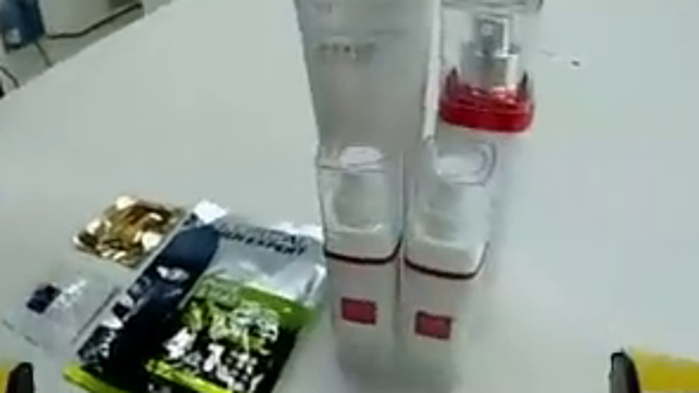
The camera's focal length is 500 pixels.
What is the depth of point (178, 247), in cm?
31.5
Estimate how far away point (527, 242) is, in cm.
29.1
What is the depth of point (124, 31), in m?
0.796
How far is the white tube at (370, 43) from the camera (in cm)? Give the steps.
Actual size ~ 5.0 cm
Endpoints: (304, 43), (430, 43)
Size in the image = 430 - 304 = 126 px
Depth = focal length * actual size / size in the image = 500 * 5.0 / 126 = 19.8 cm
